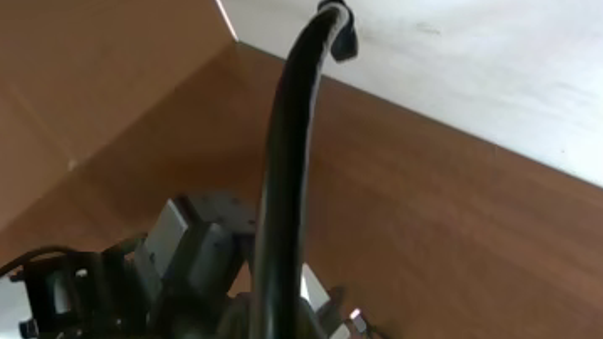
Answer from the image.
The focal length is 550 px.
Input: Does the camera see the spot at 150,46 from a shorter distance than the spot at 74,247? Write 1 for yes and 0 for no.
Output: 0
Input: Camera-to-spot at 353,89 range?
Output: Roughly 37.1 inches.
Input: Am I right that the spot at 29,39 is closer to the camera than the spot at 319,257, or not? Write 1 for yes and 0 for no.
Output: 0
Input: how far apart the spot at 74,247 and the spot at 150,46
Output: Roughly 15.6 inches.
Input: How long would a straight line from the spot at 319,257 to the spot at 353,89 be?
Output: Roughly 13.0 inches.
